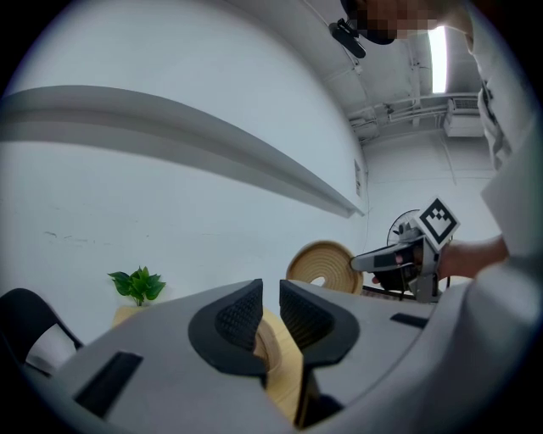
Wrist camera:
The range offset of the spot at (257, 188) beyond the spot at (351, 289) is 51 centimeters.
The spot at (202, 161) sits 51 centimeters from the camera.
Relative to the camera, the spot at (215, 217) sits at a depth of 56 centimeters.
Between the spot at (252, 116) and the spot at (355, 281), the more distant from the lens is the spot at (252, 116).
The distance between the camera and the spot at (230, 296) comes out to 8 centimeters.
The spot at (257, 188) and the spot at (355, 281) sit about 64 centimeters from each other.
